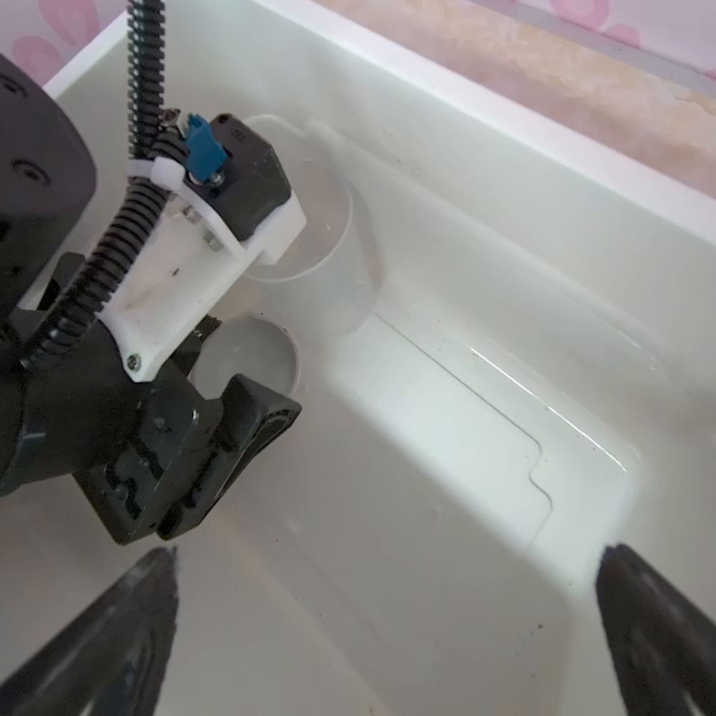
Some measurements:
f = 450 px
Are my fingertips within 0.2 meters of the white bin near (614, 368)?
Yes

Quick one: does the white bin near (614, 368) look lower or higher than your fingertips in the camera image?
Higher

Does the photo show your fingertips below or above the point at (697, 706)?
Above

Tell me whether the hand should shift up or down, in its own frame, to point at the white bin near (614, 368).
Down

